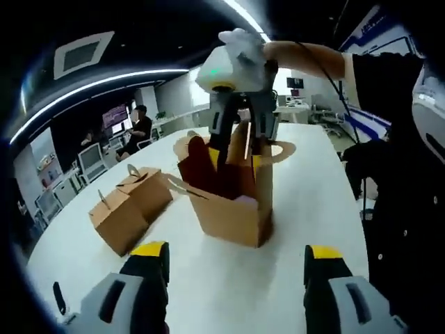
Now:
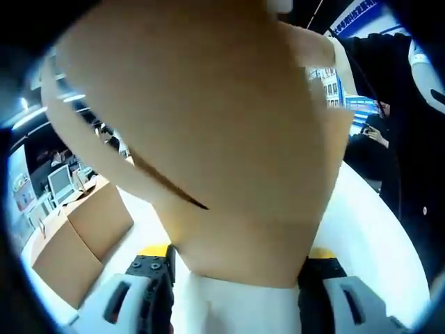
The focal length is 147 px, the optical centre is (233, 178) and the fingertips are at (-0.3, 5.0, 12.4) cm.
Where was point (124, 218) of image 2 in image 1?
[166, 195]
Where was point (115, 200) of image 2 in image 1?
[161, 183]
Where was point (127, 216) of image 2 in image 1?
[168, 193]
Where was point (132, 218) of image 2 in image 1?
[171, 195]
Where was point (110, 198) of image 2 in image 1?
[157, 182]
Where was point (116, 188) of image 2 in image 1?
[162, 175]
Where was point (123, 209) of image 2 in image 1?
[166, 189]
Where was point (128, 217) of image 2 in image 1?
[169, 194]
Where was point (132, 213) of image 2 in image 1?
[170, 192]
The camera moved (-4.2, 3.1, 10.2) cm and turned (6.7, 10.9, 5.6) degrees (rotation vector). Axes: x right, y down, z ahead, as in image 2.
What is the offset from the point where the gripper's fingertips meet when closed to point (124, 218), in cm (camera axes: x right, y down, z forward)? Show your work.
Match in image 1: (166, 195)
Lens distortion: too large to triangulate
Depth by eye ~ 17.6 cm
Right of the camera ~ -17.0 cm
Down from the camera ~ 6.1 cm
Offset = (right, down, depth) - fingertips = (-17.0, 6.1, 17.6) - (-0.3, 5.0, 12.4) = (-16.7, 1.1, 5.2) cm
Between the fingers? no
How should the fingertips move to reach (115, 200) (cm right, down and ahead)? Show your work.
Match in image 1: (161, 183)
Lens distortion: too large to triangulate
Depth by eye ~ 16.4 cm
Right of the camera ~ -17.4 cm
Down from the camera ~ 3.3 cm
Offset = (right, down, depth) - fingertips = (-17.4, 3.3, 16.4) - (-0.3, 5.0, 12.4) = (-17.1, -1.7, 4.0) cm
Between the fingers? no
